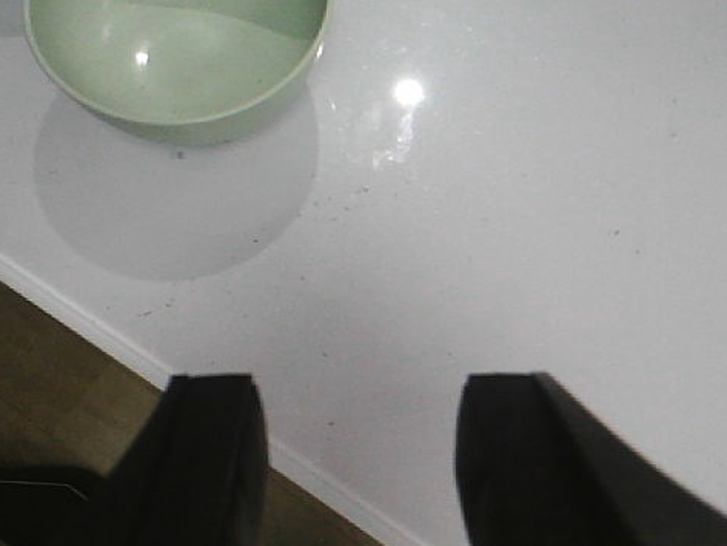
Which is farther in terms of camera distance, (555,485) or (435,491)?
(435,491)

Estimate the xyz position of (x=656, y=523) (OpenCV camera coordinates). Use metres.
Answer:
(0.029, 0.025, 0.079)

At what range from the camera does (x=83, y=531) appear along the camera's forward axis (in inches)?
3.23

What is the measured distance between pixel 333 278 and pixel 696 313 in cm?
16.4

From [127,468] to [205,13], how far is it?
33.1 cm

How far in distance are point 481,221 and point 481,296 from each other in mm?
37

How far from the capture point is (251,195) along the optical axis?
356 millimetres

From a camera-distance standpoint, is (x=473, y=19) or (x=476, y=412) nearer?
(x=476, y=412)

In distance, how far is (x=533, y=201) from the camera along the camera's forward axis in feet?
1.187

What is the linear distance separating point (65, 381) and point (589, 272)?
0.890 m

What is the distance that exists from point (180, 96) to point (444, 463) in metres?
0.211

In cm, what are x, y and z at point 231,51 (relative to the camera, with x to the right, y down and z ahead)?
(-6.6, -11.1, 37.5)

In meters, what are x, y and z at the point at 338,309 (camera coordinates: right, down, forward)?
(-0.011, 0.016, 0.340)

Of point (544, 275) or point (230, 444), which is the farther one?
point (544, 275)

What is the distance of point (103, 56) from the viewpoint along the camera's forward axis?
1.179ft

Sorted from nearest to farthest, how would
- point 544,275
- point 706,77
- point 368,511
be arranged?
1. point 368,511
2. point 544,275
3. point 706,77

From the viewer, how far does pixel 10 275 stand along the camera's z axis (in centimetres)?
33.9

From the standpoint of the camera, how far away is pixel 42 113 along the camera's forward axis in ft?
1.194

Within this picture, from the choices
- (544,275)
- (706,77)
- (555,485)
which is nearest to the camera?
(555,485)

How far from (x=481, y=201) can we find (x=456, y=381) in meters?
0.087

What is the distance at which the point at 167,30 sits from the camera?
14.78 inches

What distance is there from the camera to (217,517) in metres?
0.083

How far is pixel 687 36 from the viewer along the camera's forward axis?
39.7 cm
